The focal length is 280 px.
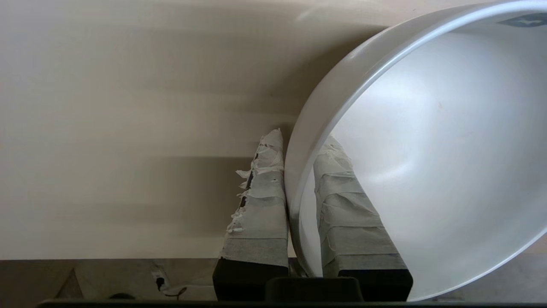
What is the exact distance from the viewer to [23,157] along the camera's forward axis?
0.14m

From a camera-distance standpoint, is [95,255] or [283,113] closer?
[283,113]

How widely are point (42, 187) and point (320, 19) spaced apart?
16.7cm

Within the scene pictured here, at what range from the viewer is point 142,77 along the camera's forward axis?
0.414ft

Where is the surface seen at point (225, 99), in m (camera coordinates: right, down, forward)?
(-0.023, -0.028, 0.136)

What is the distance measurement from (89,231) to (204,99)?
0.11 m

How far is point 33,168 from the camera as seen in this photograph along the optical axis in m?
0.14

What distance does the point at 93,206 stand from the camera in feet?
0.52

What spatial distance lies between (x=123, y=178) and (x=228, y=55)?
0.288 feet

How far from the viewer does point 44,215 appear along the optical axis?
0.16 meters

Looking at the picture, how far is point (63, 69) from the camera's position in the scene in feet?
0.40

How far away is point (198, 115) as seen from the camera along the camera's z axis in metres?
0.14

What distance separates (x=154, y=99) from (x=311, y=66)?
76mm

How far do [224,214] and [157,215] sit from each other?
3.9 cm

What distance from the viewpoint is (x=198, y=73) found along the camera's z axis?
128 mm

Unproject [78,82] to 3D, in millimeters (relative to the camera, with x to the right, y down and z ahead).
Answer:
(-88, -34, 125)

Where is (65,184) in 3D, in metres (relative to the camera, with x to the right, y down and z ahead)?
(-0.112, 0.014, 0.149)

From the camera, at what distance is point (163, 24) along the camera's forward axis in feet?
0.38

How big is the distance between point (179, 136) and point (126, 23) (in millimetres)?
54

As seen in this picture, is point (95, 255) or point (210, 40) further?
point (95, 255)

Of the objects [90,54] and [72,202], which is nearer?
[90,54]
